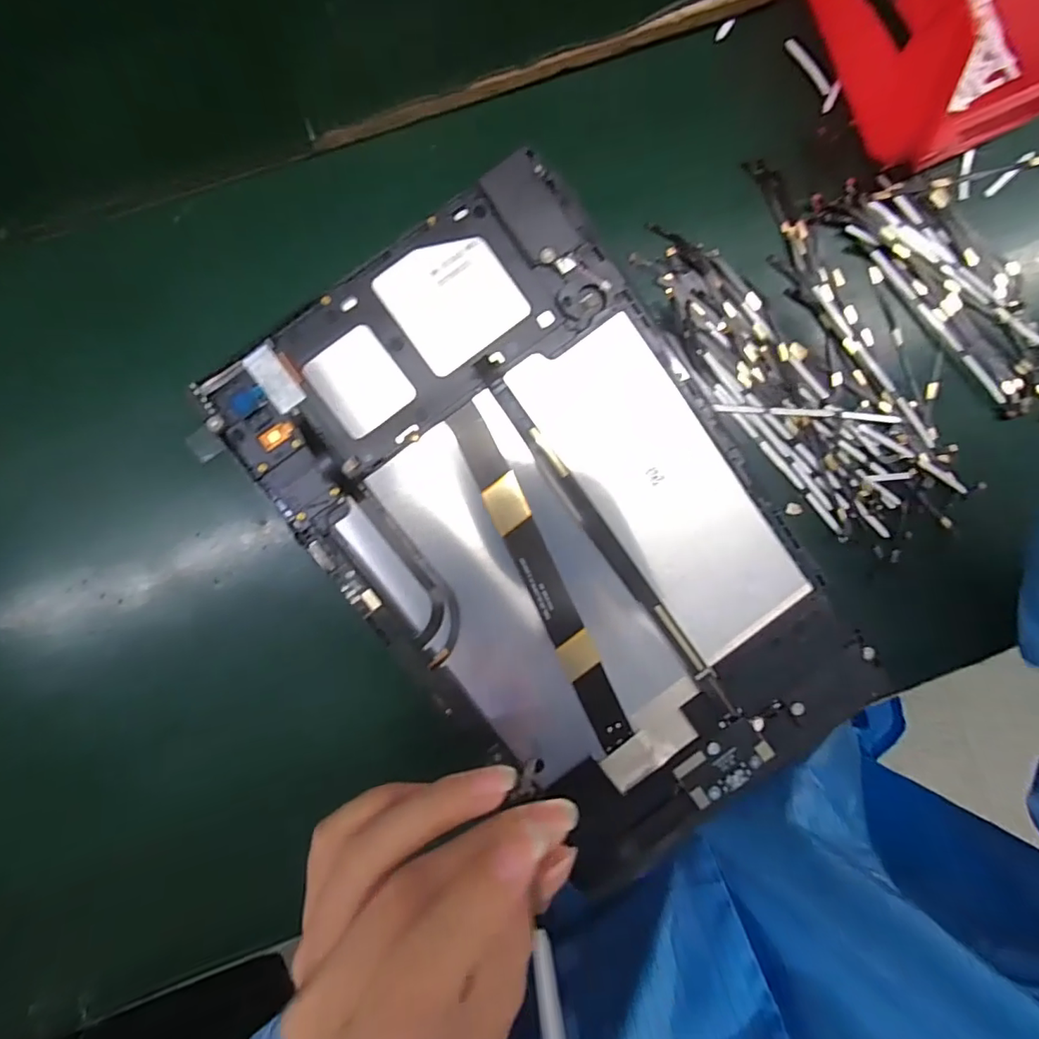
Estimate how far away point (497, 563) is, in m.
0.197
